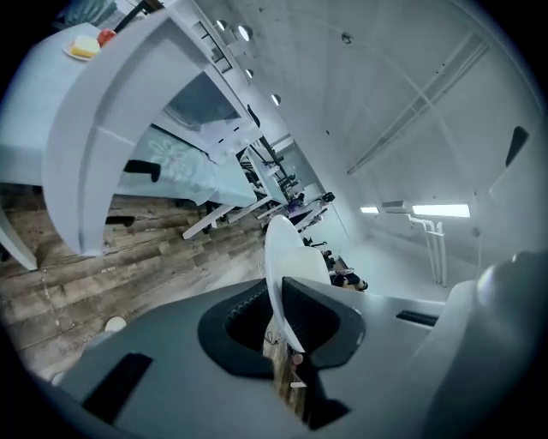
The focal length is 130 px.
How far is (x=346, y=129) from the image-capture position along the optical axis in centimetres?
322.0

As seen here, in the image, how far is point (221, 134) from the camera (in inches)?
16.80

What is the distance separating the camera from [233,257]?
139.6 centimetres

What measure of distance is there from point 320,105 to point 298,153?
214.3cm

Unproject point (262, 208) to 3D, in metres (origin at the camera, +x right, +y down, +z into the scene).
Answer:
(-0.311, -0.195, 2.991)

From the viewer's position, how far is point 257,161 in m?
1.676

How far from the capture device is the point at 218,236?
1.344 metres

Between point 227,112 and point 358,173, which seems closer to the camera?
point 227,112

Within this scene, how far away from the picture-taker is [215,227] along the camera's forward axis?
1340 mm

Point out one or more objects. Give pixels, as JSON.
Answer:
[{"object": "plate", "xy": [282, 253]}]

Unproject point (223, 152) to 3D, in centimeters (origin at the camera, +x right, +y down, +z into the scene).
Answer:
(-21.3, -26.7, 47.9)

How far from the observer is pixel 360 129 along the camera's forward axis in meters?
2.675

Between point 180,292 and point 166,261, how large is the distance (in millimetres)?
231

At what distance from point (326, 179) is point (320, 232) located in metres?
2.141

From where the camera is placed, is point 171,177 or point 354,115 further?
point 354,115

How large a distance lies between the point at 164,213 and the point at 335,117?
4.787 metres

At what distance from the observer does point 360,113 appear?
2329 mm

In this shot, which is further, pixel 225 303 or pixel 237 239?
pixel 237 239
